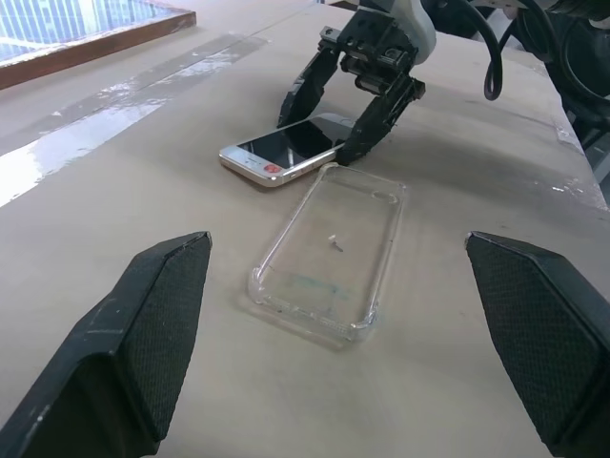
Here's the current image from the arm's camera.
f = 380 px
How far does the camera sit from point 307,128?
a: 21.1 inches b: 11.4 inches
b
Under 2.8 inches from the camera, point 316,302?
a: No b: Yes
a
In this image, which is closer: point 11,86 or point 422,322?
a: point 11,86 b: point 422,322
b
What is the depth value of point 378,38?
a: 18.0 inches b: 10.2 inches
b
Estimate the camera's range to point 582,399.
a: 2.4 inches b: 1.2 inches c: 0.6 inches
a
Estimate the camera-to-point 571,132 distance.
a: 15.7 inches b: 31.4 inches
a
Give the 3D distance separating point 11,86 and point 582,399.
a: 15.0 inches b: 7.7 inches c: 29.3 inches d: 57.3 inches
a
